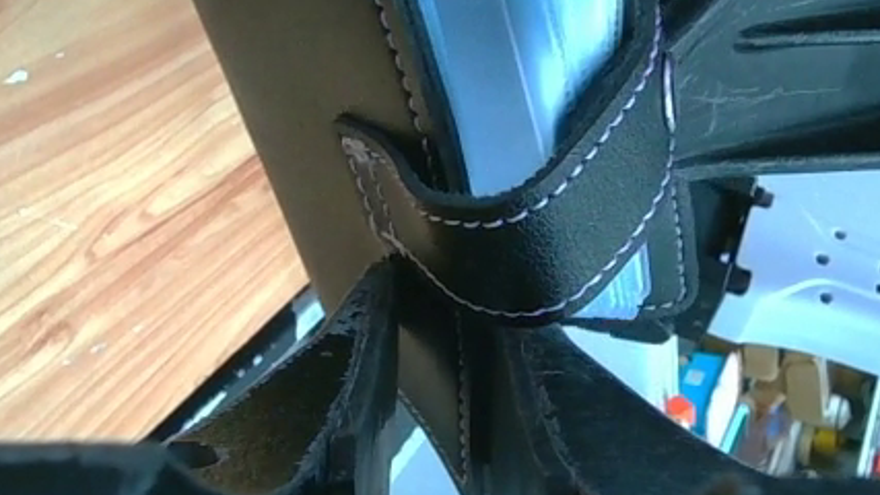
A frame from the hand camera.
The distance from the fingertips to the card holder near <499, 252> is 4.2 centimetres.
